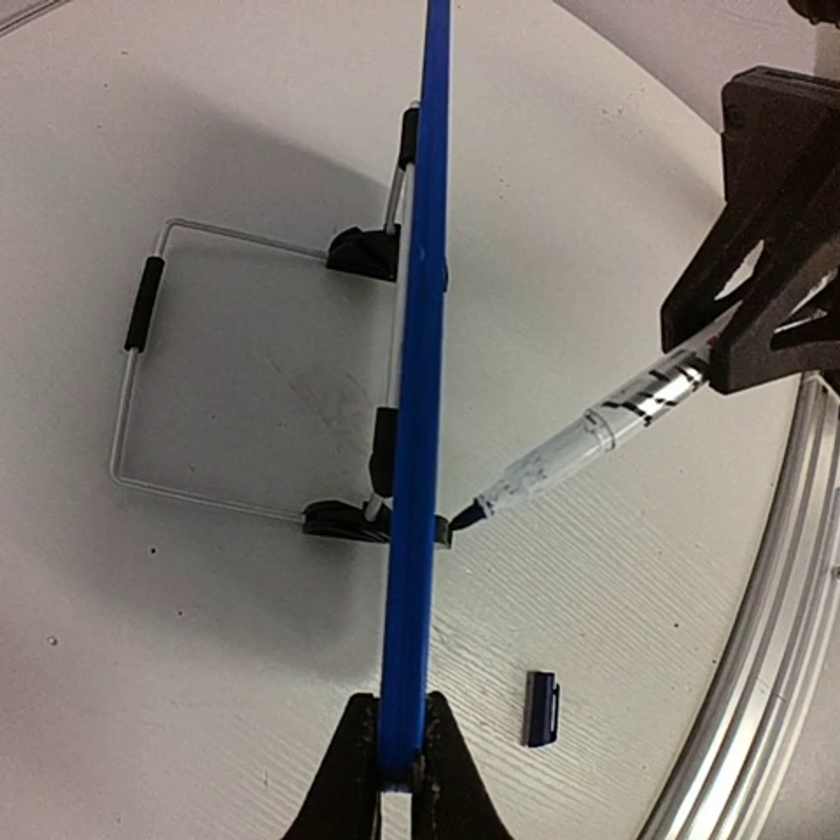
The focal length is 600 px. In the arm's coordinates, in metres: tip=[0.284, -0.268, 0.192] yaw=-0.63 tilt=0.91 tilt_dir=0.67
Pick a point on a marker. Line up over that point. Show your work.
Marker: at (657, 389)
Going straight down, the gripper lands at: (276, 675)
Offset right in the image ~ 0.047 m
Offset up in the image ~ 0.059 m
Image right, in the arm's axes = (cos(yaw), sin(yaw)) = (cos(-0.63), sin(-0.63)) = (0.808, -0.589)
Image up, in the arm's axes = (-sin(yaw), cos(yaw)) = (0.589, 0.808)
Move = offset right * image right + offset up * image up = 0.047 * (0.808, -0.589) + 0.059 * (0.589, 0.808) = (0.073, 0.020) m
New position = tip + move = (0.284, -0.268) + (0.073, 0.020) = (0.357, -0.248) m
Length of the move = sqrt(0.073**2 + 0.020**2) = 0.076 m
Lined up already (within 0.02 m)? 0.076 >= 0.02, so no
